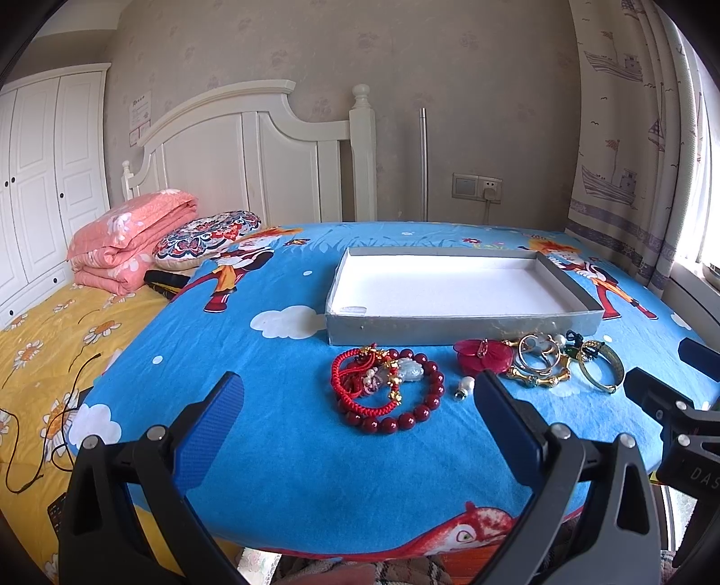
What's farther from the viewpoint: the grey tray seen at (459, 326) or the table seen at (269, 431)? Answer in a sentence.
Between the grey tray seen at (459, 326) and the table seen at (269, 431), the object deeper in the scene is the grey tray.
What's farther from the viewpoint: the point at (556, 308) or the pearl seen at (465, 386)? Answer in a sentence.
Between the point at (556, 308) and the pearl seen at (465, 386), the object deeper in the scene is the point at (556, 308).
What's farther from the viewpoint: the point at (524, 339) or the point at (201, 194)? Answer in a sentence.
Between the point at (524, 339) and the point at (201, 194), the object deeper in the scene is the point at (201, 194).
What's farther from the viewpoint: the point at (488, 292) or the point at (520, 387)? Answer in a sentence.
Between the point at (488, 292) and the point at (520, 387), the object deeper in the scene is the point at (488, 292).
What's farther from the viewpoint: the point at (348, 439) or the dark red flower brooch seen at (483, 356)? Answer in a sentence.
Between the point at (348, 439) and the dark red flower brooch seen at (483, 356), the object deeper in the scene is the dark red flower brooch seen at (483, 356).
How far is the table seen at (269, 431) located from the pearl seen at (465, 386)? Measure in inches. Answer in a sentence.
As the crow flies, the table seen at (269, 431) to the pearl seen at (465, 386) is 5 inches.
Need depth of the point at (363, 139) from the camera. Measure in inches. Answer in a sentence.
The picture puts the point at (363, 139) at a depth of 31 inches.
